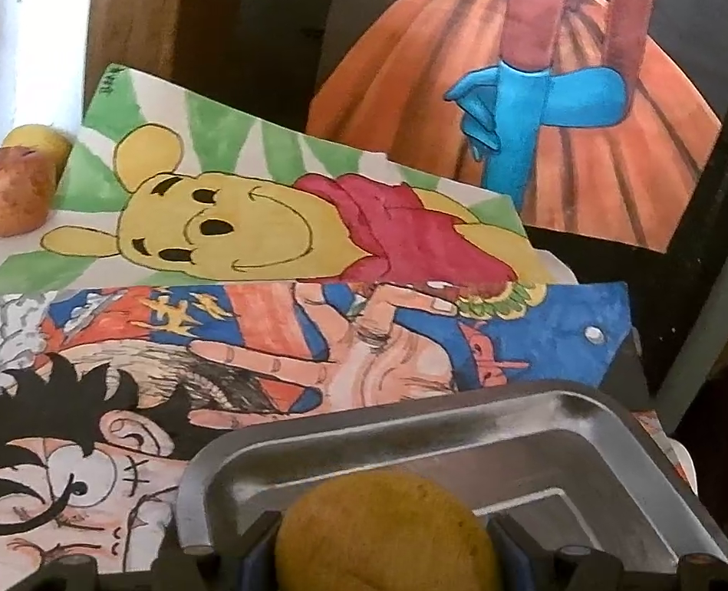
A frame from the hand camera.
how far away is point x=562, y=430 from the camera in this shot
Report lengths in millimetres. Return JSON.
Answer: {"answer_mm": 250}
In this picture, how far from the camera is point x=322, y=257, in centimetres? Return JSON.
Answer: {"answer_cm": 38.2}
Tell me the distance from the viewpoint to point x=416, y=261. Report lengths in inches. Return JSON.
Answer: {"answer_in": 15.8}
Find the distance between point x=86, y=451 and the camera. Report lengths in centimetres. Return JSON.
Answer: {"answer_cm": 20.5}
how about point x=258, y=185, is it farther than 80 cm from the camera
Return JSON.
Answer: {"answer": false}
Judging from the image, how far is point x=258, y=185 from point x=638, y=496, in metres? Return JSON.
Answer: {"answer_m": 0.349}
